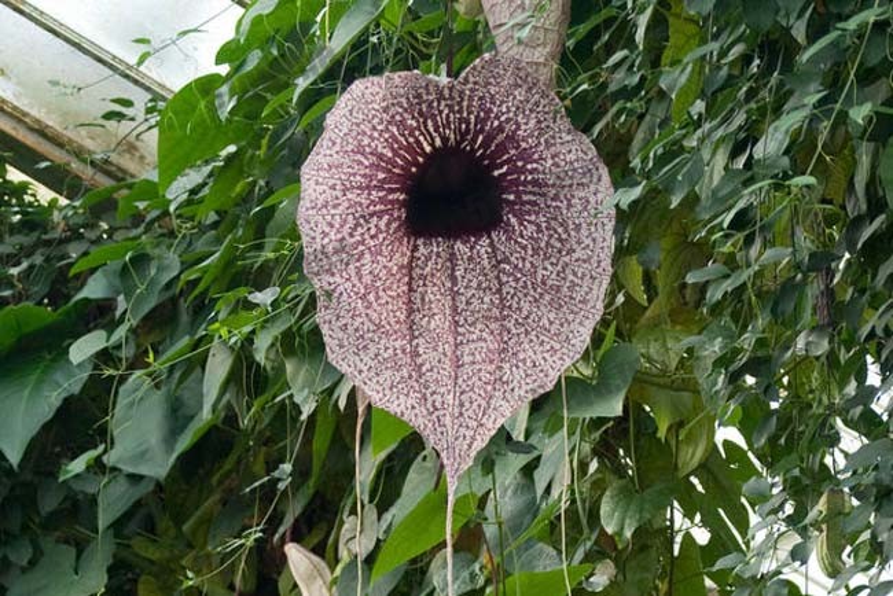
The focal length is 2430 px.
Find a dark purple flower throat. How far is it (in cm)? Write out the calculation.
Location: (452, 197)
Edges: (407, 208), (498, 184)
Apparent size = √((498 - 407)² + (208 - 184)²) = 94 px
Real size ≈ 5.1 cm
Depth = focal length × real size / apparent size = 2430 × 5.1 / 94 = 131.8 cm
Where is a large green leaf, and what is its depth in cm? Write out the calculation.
Location: (193, 129)
Edges: (158, 188), (223, 78)
Apparent size = √((223 - 158)² + (188 - 78)²) = 128 px
Real size ≈ 11.1 cm
Depth = focal length × real size / apparent size = 2430 × 11.1 / 128 = 210.7 cm
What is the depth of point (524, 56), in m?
1.32
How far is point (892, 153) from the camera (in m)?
1.59
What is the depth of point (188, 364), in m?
2.31
